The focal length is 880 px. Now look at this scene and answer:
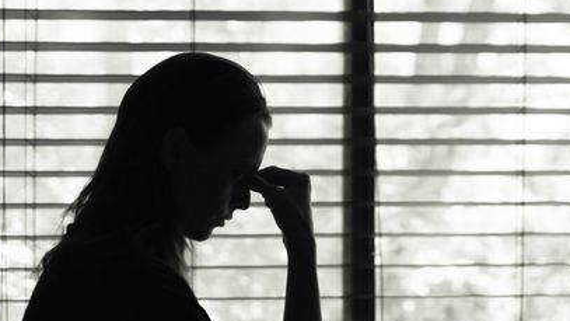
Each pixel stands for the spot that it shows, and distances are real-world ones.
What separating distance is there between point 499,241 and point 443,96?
35 centimetres

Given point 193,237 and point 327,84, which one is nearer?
point 193,237

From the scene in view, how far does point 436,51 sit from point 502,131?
24 centimetres

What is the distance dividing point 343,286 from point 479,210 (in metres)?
0.34

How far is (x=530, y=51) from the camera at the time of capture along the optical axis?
1819 millimetres

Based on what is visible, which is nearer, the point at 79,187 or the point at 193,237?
the point at 193,237

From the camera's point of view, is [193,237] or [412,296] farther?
[412,296]

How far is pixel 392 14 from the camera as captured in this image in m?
1.83

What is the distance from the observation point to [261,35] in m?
1.90

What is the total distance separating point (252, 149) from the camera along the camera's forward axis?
45.2 inches

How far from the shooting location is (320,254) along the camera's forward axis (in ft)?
6.24

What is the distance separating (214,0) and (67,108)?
379mm

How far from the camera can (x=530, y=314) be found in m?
1.87

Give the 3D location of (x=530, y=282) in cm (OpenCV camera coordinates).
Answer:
(54, 27, 188)

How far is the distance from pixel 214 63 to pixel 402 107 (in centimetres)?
80

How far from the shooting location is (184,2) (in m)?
1.94

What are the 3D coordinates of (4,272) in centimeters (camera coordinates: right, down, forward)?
(-58, 23, 187)

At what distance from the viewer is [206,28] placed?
1.88 meters

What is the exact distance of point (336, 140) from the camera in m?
1.81

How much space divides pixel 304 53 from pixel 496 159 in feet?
1.55

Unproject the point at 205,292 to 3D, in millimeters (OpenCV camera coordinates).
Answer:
(-169, 280, 1880)
